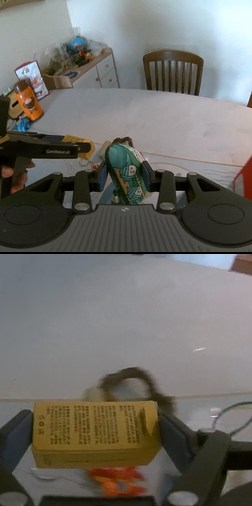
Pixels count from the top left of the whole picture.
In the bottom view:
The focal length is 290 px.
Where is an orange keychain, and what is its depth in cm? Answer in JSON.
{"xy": [117, 480], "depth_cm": 22.4}
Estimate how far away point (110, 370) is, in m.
0.322
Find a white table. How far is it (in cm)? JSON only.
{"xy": [66, 317], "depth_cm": 36.9}
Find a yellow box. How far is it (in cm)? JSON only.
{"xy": [93, 434], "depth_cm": 14.5}
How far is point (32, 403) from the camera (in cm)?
27.7
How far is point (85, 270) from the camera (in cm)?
45.2
